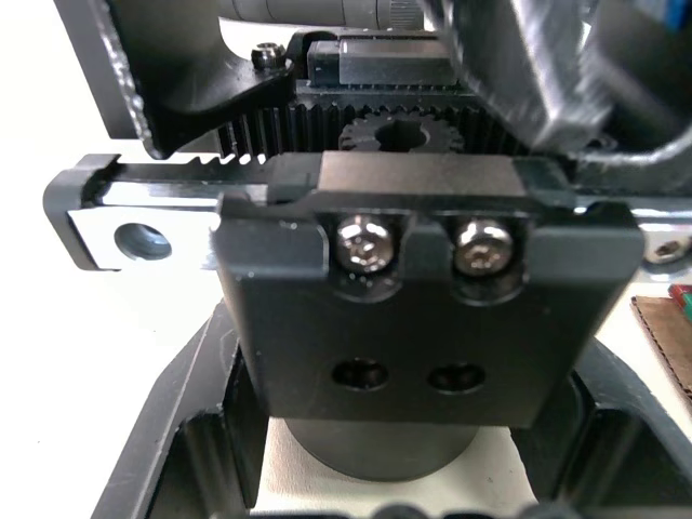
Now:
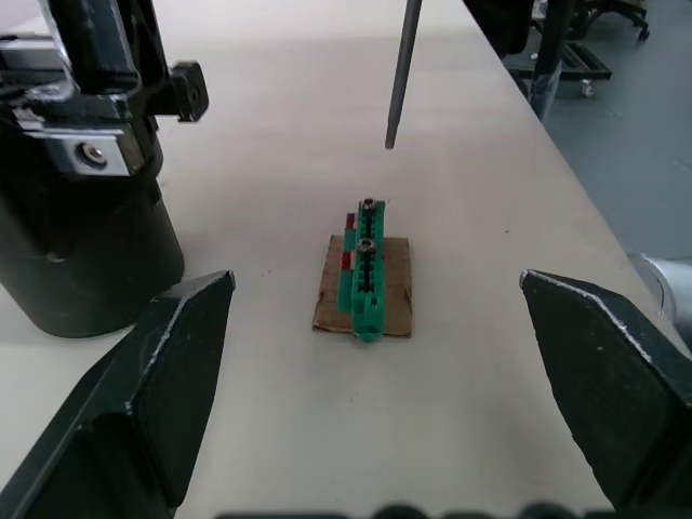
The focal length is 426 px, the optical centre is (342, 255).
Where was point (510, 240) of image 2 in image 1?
out of view
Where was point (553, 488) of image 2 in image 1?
out of view
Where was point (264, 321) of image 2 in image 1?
hidden
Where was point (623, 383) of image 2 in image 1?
on the gripper
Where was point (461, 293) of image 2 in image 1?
out of view
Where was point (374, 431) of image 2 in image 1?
out of view
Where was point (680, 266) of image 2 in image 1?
out of view
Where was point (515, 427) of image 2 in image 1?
out of view
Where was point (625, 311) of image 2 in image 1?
on the gripper
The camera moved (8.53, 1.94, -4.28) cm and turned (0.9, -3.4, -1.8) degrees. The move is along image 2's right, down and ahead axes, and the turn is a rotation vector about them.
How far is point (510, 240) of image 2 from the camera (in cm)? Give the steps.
In image 1: out of view, so can't triangulate
Estimated depth ≈ 14.5 cm
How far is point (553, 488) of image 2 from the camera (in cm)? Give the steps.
In image 1: out of view, so can't triangulate
Estimated depth ≈ 8.3 cm
